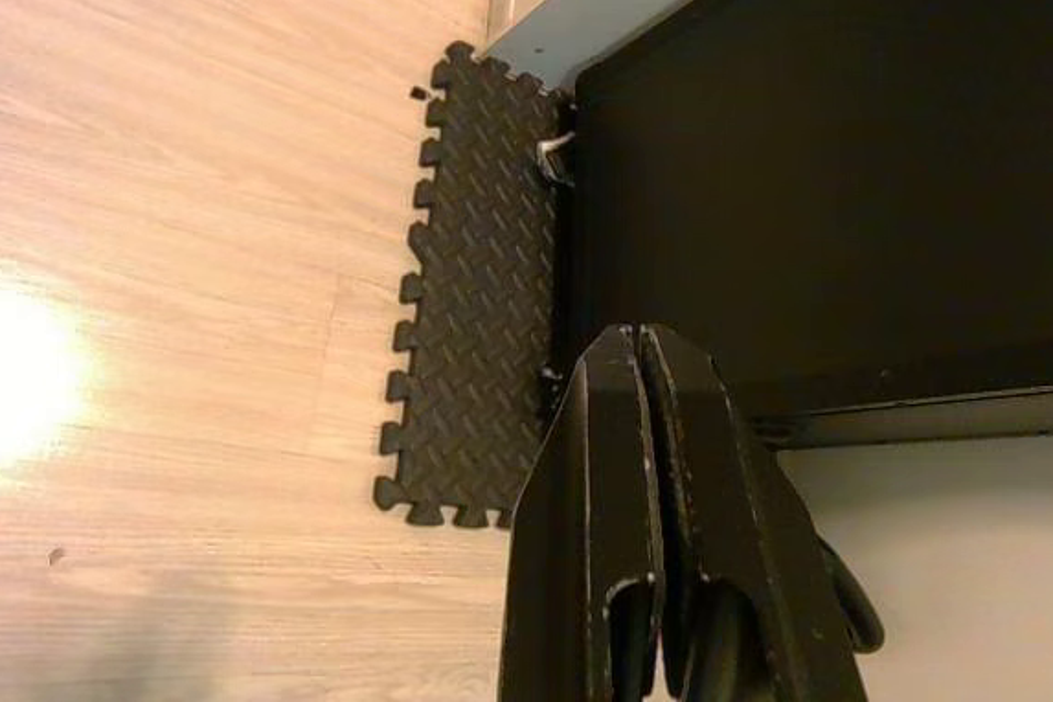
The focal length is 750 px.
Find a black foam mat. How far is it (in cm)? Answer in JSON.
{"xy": [480, 318], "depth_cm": 85.5}
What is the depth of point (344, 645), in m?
0.699
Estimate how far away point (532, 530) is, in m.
0.076
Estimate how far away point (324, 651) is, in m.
0.688
